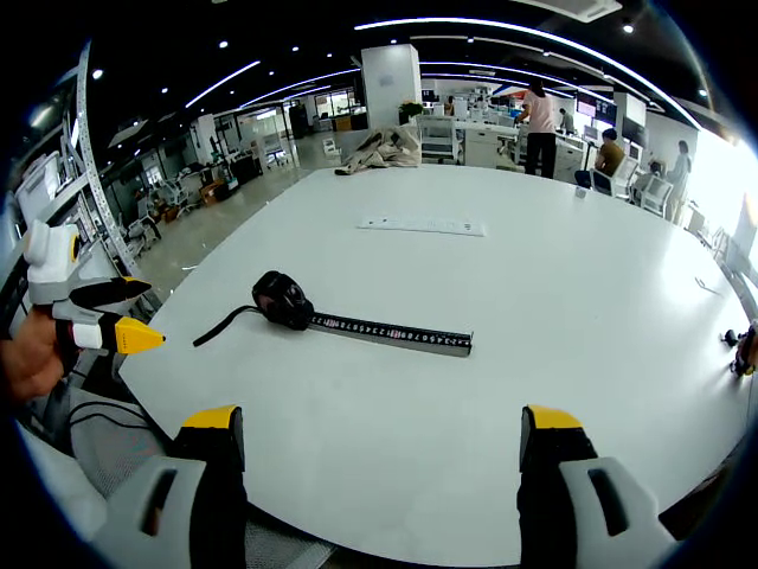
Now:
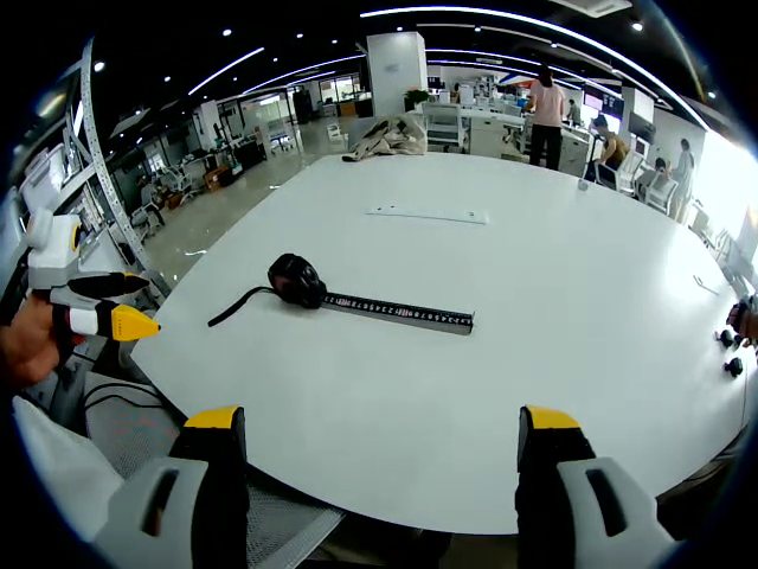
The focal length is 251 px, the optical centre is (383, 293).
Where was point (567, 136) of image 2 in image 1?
[562, 145]
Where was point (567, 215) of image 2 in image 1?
[566, 223]
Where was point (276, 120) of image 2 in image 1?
[272, 134]
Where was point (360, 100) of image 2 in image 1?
[355, 114]
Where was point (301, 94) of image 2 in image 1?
[297, 108]
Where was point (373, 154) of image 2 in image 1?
[366, 167]
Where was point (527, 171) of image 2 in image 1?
[523, 180]
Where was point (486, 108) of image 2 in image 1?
[480, 120]
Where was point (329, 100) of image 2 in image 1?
[325, 114]
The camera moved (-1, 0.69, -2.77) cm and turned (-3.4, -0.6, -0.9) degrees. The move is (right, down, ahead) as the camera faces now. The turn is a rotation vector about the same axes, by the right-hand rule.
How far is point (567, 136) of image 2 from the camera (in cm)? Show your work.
In image 1: (562, 145)
Lens distortion: too large to triangulate
Depth ~ 196.9 cm
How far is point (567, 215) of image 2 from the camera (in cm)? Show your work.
In image 1: (566, 223)
Lens distortion: too large to triangulate
Depth ~ 56.2 cm
